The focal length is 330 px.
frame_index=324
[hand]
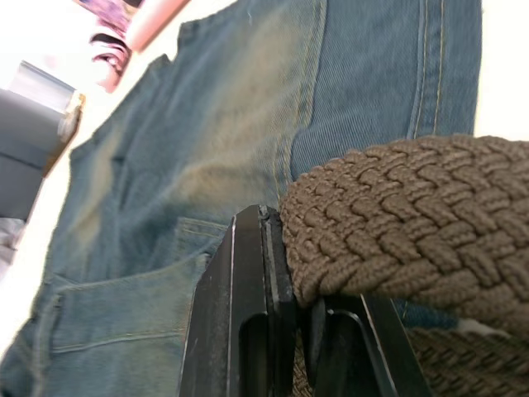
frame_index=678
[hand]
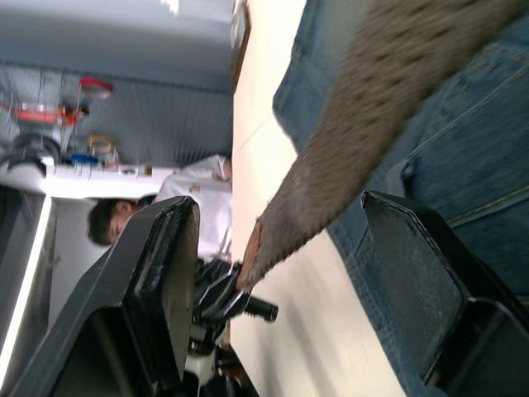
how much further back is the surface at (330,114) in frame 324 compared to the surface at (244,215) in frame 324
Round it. 9 cm more distance.
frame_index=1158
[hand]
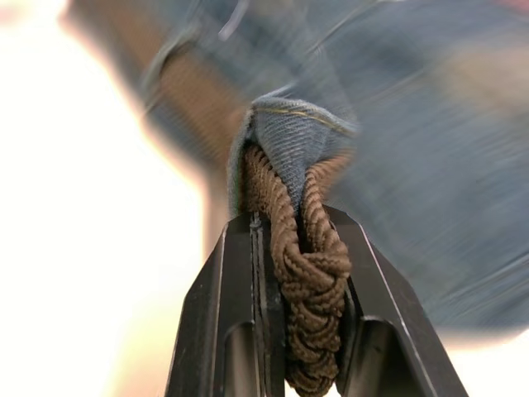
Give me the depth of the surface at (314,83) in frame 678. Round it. About 34 cm from the camera.
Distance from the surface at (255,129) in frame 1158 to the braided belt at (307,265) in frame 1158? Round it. Around 4 cm.
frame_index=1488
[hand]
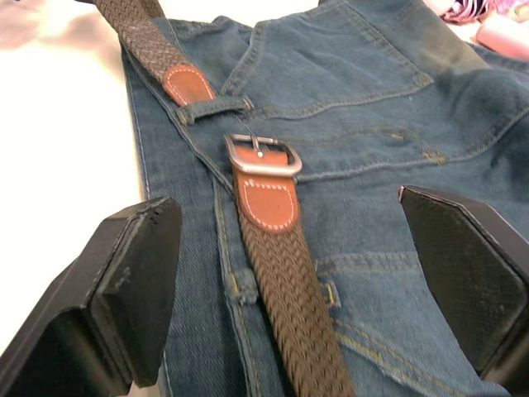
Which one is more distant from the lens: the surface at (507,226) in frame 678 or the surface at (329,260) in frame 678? The surface at (329,260) in frame 678, by depth.
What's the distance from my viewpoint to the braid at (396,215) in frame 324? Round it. About 6 cm.
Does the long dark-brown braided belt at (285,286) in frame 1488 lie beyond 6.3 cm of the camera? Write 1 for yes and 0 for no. 1
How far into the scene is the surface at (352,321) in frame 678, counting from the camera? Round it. The camera is 25 cm from the surface at (352,321) in frame 678.
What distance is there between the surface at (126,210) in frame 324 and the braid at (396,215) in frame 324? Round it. About 29 cm.
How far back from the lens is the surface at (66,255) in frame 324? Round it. It's 41 cm away.
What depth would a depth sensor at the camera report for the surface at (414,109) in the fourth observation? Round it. The surface at (414,109) in the fourth observation sits about 28 cm away.
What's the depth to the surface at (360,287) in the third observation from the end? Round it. 23 cm, roughly.
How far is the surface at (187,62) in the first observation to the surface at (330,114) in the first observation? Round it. Somewhere around 21 cm.
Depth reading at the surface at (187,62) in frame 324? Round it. It's roughly 32 cm from the lens.
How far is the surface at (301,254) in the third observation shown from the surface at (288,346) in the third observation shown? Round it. The distance is about 2 cm.
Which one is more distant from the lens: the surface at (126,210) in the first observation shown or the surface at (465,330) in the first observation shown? The surface at (126,210) in the first observation shown is the farther one.
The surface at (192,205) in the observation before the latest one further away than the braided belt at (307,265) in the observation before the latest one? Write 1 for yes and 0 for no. 1
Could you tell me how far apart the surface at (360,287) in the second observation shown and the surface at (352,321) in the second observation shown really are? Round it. I'd say 4 cm.
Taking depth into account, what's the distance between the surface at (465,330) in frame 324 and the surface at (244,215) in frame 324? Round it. Estimated: 6 cm.
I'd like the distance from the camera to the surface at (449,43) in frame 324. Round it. 13 cm, roughly.
